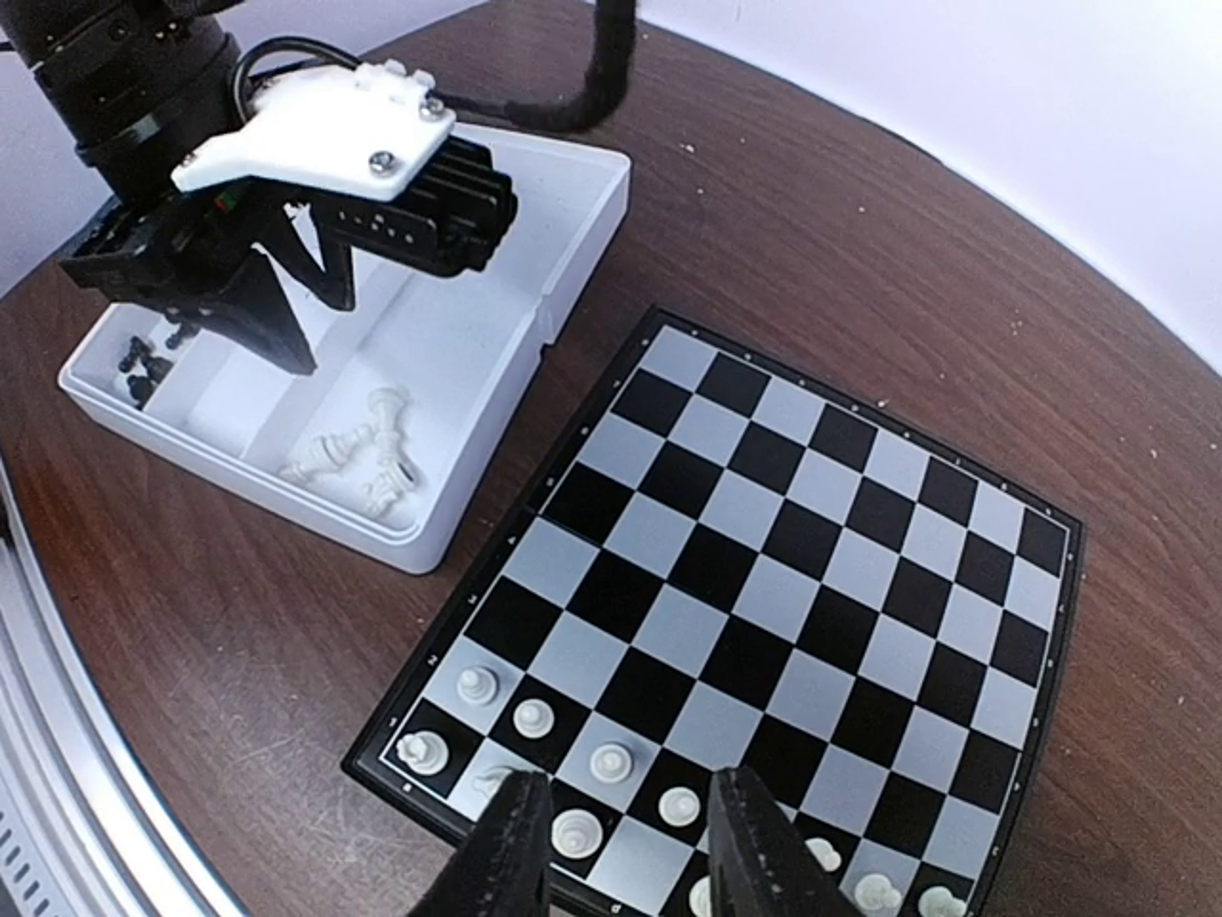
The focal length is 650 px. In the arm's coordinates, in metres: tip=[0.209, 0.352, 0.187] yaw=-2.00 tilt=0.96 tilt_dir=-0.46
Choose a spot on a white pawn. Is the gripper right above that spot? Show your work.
White pawn: at (875, 893)
Spot straight below the gripper: (614, 804)
Offset right in the picture ~ 0.106 m
Offset up in the picture ~ -0.047 m
Picture right, in the arm's axes = (cos(yaw), sin(yaw)) = (cos(-2.00), sin(-2.00)) = (-0.416, -0.909)
Picture up, in the arm's axes = (-sin(yaw), cos(yaw)) = (0.909, -0.416)
Move = offset right * picture right + offset up * picture up = 0.106 * (-0.416, -0.909) + (-0.047) * (0.909, -0.416) = (-0.087, -0.077) m
Goal = tip + move = (0.209, 0.352) + (-0.087, -0.077) = (0.122, 0.275) m
Length of the move = sqrt((-0.087)**2 + (-0.077)**2) = 0.116 m
Lined up (within 0.02 m)? 0.116 >= 0.02, so no
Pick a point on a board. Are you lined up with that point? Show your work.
Board: at (745, 572)
Spot straight below the gripper: (614, 804)
Offset right in the picture ~ 0.058 m
Offset up in the picture ~ 0.098 m
Picture right, in the arm's axes = (cos(yaw), sin(yaw)) = (cos(-2.00), sin(-2.00)) = (-0.416, -0.909)
Picture up, in the arm's axes = (-sin(yaw), cos(yaw)) = (0.909, -0.416)
Move = offset right * picture right + offset up * picture up = 0.058 * (-0.416, -0.909) + 0.098 * (0.909, -0.416) = (0.065, -0.093) m
Goal = tip + move = (0.209, 0.352) + (0.065, -0.093) = (0.274, 0.259) m
Length of the move = sqrt(0.065**2 + (-0.093)**2) = 0.113 m
Lined up (within 0.02 m)? 0.113 >= 0.02, so no
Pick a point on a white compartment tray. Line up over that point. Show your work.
White compartment tray: at (461, 342)
Spot straight below the gripper: (614, 804)
Offset right in the picture ~ -0.084 m
Offset up in the picture ~ 0.233 m
Picture right, in the arm's axes = (cos(yaw), sin(yaw)) = (cos(-2.00), sin(-2.00)) = (-0.416, -0.909)
Picture up, in the arm's axes = (-sin(yaw), cos(yaw)) = (0.909, -0.416)
Move = offset right * picture right + offset up * picture up = -0.084 * (-0.416, -0.909) + 0.233 * (0.909, -0.416) = (0.247, -0.021) m
Goal = tip + move = (0.209, 0.352) + (0.247, -0.021) = (0.456, 0.331) m
Length of the move = sqrt(0.247**2 + (-0.021)**2) = 0.248 m
Lined up already (within 0.02 m)? 0.248 >= 0.02, so no
